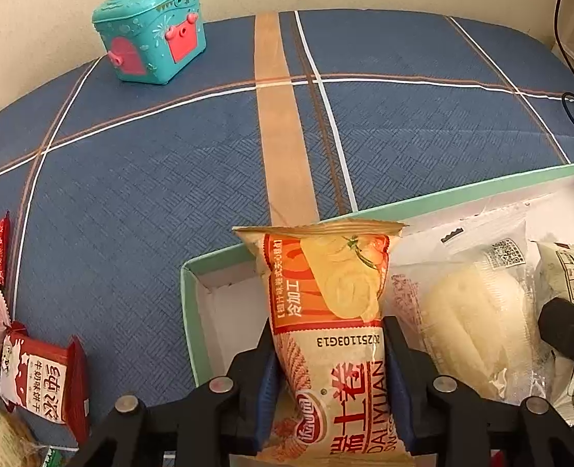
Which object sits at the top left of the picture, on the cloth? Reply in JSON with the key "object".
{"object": "small teal container with pink details"}
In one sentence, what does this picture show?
A black gripper holds an orange and cream snack packet over a green-rimmed white box on a blue striped cloth, with other wrapped snacks and a small teal container nearby.
which one closer to camera, the orange roll-cake packet at (x=331, y=313) or the teal toy chest at (x=151, y=30)? Use a full sentence.
Of the teal toy chest at (x=151, y=30) and the orange roll-cake packet at (x=331, y=313), the one nearer the lens is the orange roll-cake packet.
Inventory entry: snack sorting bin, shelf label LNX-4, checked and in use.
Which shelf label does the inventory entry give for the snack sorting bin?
The shelf label is LNX-4.
Quick one: depth of the green-rimmed white box at (x=486, y=187) in m? Use a full sentence.
From the lens, the green-rimmed white box at (x=486, y=187) is about 0.14 m away.
